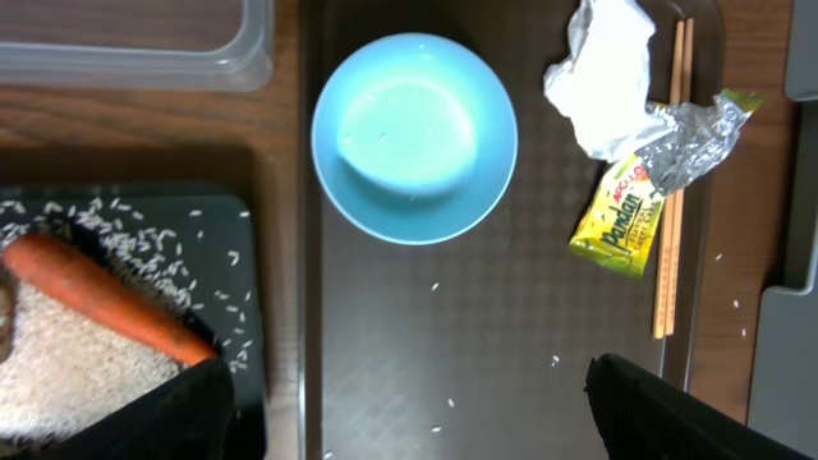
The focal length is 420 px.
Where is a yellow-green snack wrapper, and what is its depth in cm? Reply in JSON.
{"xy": [611, 240], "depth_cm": 30.7}
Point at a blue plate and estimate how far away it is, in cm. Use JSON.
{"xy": [416, 122], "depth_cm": 27.9}
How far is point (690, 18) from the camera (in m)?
0.303
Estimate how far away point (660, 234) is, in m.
0.319
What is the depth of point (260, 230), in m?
0.278
